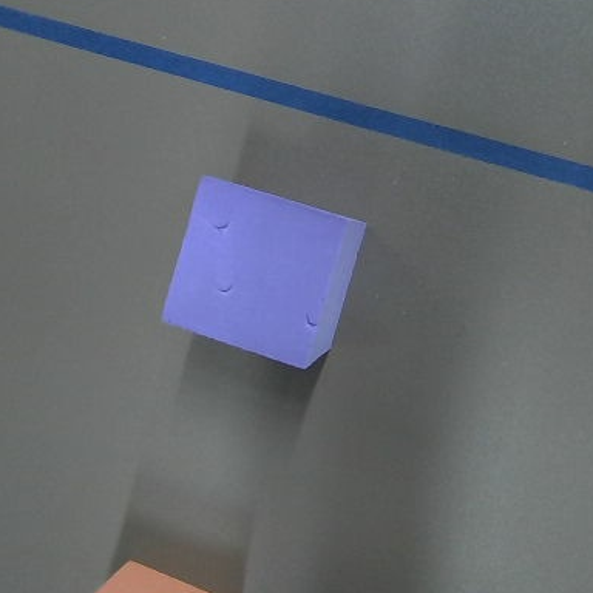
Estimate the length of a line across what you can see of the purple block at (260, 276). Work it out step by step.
Real size ≈ 5.9 cm
Edges: (240, 346), (284, 199)
Apparent size = √((284 − 240)² + (346 − 199)²) = 153 px
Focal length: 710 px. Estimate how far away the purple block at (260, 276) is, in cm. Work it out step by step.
Distance from the camera = focal length × real size / apparent size = 710 × 5.9 / 153 = 27.4 cm
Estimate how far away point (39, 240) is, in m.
0.357
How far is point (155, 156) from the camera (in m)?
0.344
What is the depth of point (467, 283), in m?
0.319
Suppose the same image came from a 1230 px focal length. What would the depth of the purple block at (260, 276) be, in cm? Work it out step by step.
Distance from the camera = focal length × real size / apparent size = 1230 × 5.9 / 153 = 47.4 cm
